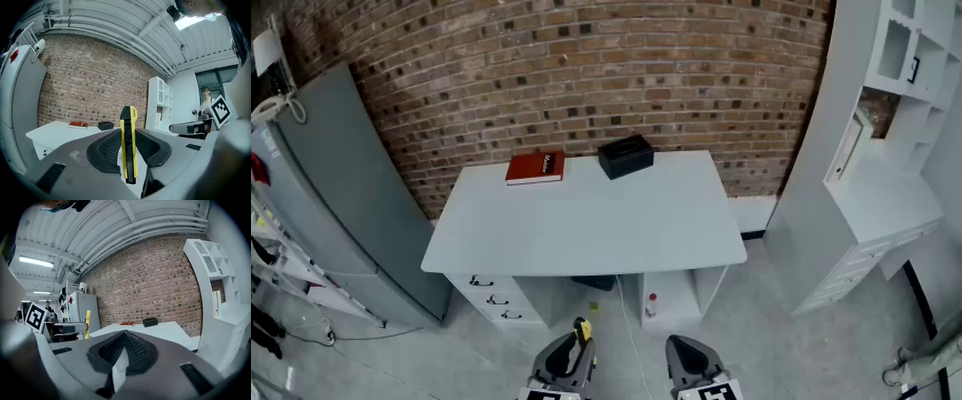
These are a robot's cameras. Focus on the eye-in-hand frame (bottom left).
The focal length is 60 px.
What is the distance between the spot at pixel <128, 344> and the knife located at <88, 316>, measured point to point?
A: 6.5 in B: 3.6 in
A: 6.5 in

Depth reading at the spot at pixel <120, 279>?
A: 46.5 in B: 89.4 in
A: 46.5 in

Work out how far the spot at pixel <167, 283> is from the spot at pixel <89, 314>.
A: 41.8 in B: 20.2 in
A: 41.8 in

